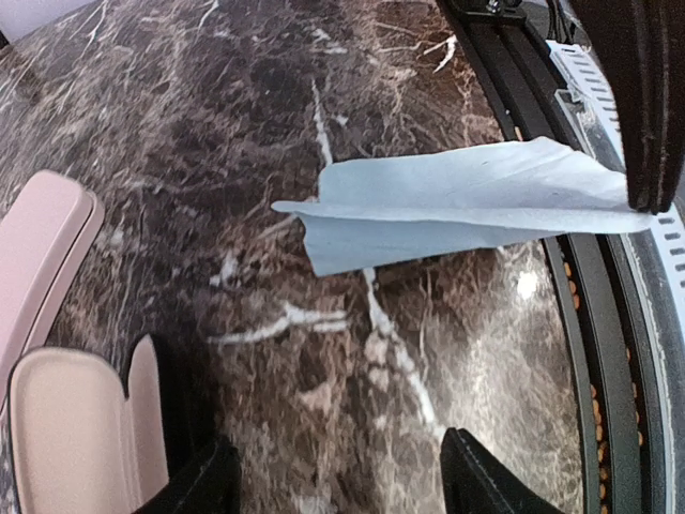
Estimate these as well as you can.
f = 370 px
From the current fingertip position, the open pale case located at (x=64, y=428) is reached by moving 128 millimeters to the left, 37 millimeters down and 20 millimeters forward.
